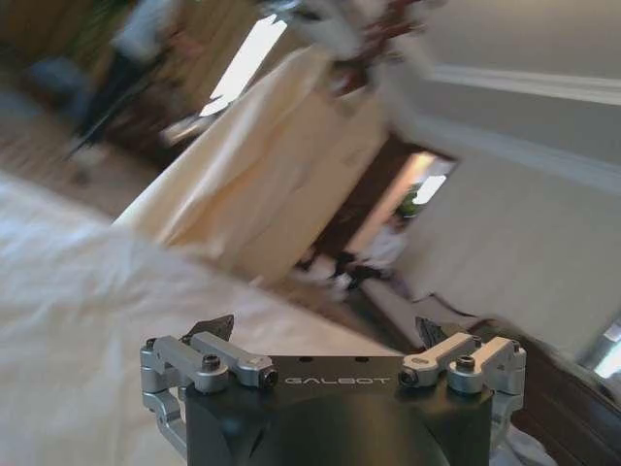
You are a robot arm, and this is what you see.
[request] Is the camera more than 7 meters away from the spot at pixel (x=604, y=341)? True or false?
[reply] False
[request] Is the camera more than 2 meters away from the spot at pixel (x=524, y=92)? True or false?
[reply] True
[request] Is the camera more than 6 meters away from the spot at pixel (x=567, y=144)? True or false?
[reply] False
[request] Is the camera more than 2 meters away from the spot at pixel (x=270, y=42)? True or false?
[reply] True
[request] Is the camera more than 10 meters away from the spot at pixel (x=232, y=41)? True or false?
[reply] False
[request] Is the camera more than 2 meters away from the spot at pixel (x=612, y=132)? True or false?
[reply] True
